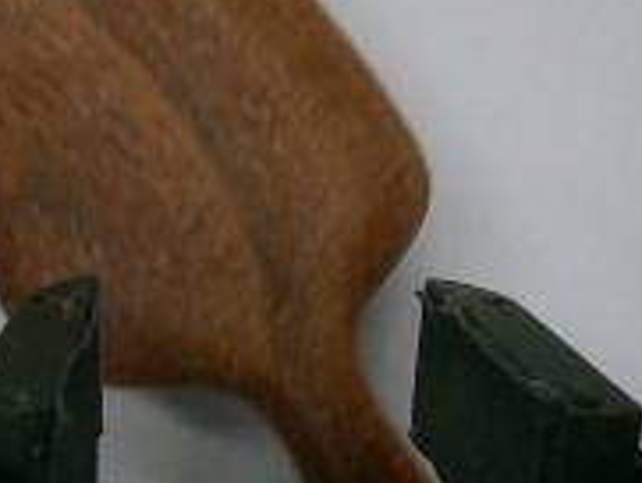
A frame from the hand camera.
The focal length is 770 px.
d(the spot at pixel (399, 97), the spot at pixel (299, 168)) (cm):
6.4
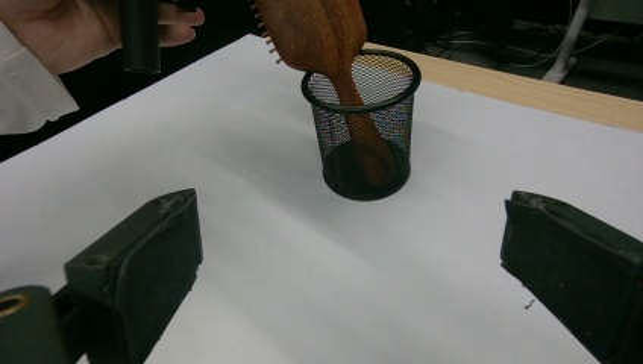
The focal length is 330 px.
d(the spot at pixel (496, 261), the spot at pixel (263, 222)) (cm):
18.6
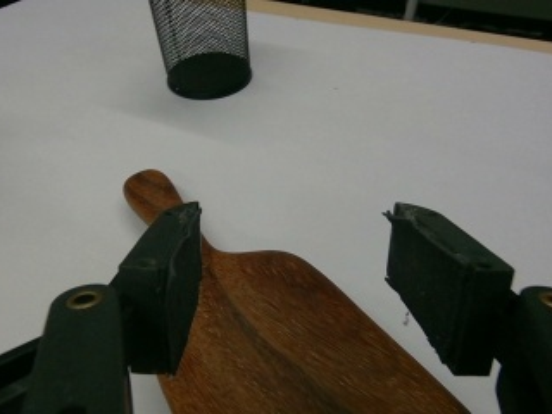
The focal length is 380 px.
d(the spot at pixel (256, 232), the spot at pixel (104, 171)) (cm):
12.9
